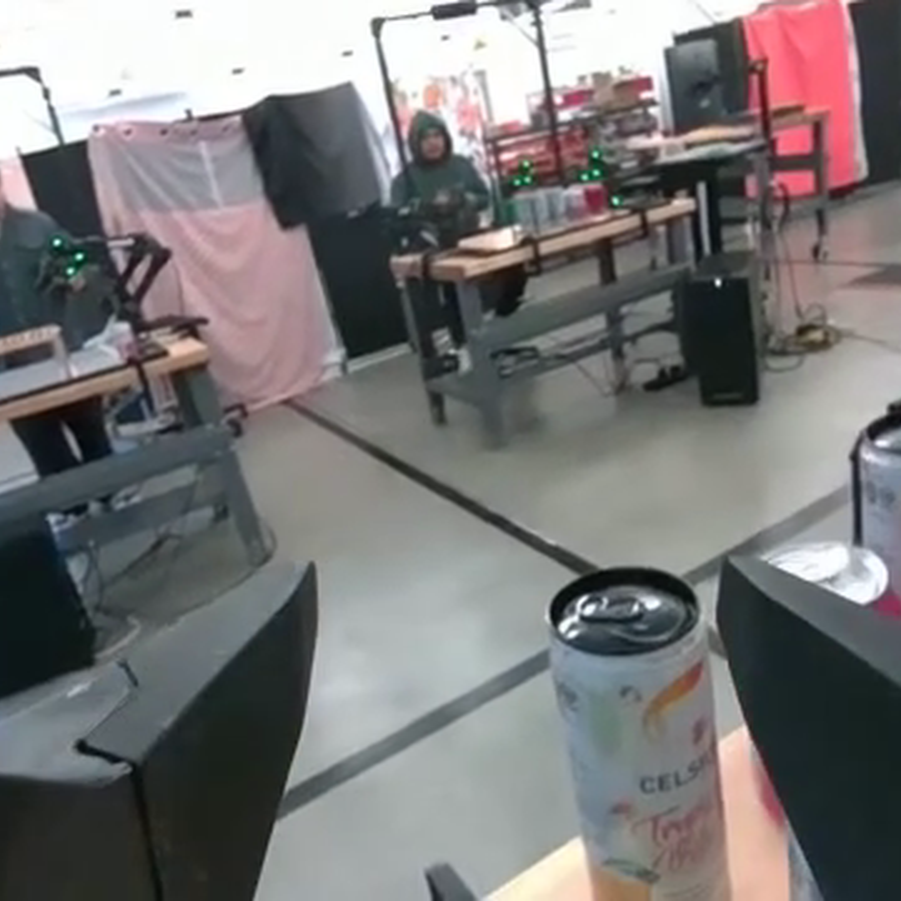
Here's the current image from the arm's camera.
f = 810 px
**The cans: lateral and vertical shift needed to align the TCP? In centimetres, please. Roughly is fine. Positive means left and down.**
(-5, 12)

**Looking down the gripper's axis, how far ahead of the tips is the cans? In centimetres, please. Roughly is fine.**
13

